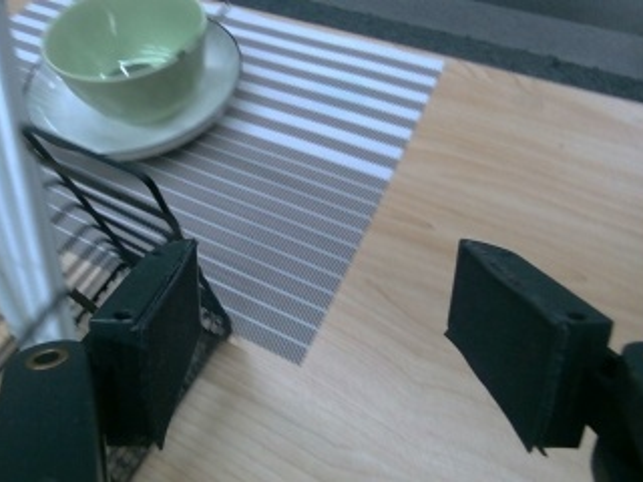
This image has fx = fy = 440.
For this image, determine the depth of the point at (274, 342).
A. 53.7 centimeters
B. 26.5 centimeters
B. 26.5 centimeters
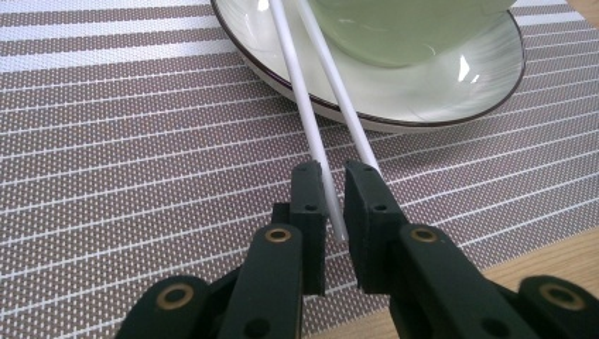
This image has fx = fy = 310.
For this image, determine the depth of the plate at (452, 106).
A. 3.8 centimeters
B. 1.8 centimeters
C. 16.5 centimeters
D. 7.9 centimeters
C. 16.5 centimeters
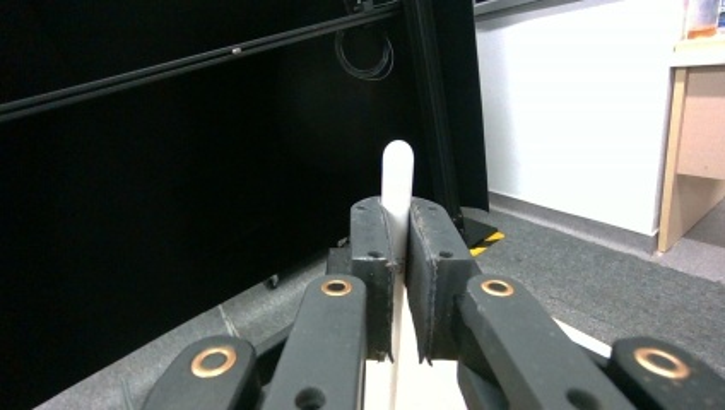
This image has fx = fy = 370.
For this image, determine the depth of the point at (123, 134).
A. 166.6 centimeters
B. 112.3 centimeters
B. 112.3 centimeters
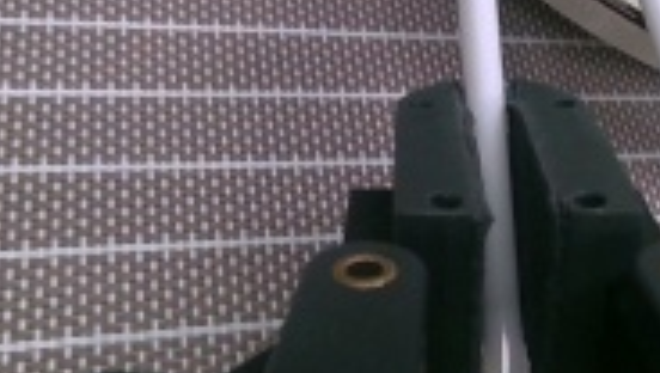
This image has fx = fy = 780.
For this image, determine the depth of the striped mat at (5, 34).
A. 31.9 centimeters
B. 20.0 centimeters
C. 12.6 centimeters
C. 12.6 centimeters
